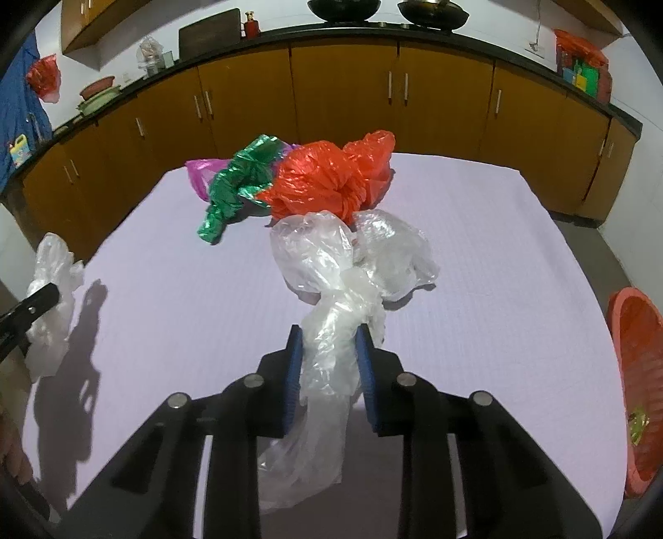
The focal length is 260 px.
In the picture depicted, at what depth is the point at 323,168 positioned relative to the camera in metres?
0.177

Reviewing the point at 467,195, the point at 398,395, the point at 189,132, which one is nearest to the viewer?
the point at 398,395

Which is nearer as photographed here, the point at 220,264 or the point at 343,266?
the point at 343,266

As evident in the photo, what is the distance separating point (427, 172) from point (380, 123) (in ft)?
2.277

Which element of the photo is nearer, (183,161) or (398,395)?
(398,395)

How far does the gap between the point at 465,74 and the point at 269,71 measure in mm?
713

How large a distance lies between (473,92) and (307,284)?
0.999m

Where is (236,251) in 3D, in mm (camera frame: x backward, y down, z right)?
(-217, -18, -84)

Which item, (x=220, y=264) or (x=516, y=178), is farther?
(x=516, y=178)

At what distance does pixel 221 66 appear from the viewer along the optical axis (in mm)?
663

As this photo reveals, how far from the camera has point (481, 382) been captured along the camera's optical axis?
0.125m

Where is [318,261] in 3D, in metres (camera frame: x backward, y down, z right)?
(-0.150, -0.006, -0.007)

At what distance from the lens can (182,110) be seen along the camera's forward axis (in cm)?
79.0

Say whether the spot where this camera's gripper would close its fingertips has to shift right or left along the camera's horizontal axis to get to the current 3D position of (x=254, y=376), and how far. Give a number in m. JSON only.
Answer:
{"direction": "left", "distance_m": 0.027}

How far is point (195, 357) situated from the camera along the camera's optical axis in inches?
5.89

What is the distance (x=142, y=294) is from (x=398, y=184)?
0.292 meters

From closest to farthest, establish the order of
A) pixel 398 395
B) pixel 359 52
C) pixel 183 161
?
pixel 398 395
pixel 359 52
pixel 183 161

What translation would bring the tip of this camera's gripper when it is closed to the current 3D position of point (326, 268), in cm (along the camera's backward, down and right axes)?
(-1.8, -3.8, -0.3)

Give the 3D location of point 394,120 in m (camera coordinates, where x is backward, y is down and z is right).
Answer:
(-0.811, -0.566, 0.241)

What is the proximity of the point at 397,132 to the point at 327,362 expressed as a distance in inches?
38.18

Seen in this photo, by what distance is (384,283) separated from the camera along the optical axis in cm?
15.1

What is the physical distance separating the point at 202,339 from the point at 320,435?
0.111 meters

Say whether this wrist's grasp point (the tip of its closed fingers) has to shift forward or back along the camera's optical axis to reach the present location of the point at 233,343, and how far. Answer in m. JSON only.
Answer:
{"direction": "forward", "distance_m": 0.028}

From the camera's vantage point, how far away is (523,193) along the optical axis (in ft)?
0.794

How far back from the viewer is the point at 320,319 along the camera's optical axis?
121mm

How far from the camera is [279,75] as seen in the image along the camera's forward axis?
70.9cm

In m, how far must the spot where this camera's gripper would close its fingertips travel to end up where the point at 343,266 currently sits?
0.043
